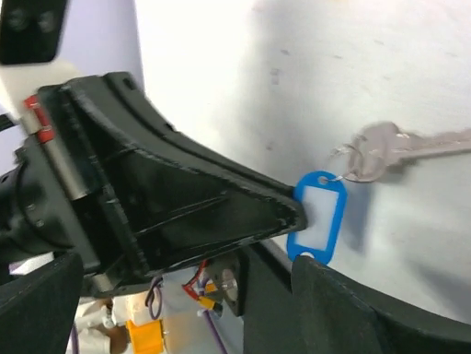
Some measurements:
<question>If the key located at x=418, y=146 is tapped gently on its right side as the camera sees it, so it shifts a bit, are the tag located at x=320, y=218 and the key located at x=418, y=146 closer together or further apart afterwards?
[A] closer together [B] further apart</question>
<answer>A</answer>
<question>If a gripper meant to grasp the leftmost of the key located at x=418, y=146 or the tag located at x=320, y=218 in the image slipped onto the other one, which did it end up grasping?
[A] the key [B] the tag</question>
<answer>A</answer>
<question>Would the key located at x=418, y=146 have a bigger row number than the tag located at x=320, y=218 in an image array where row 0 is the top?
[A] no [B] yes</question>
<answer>A</answer>
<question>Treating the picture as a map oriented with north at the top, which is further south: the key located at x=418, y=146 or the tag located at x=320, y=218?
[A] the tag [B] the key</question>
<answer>A</answer>
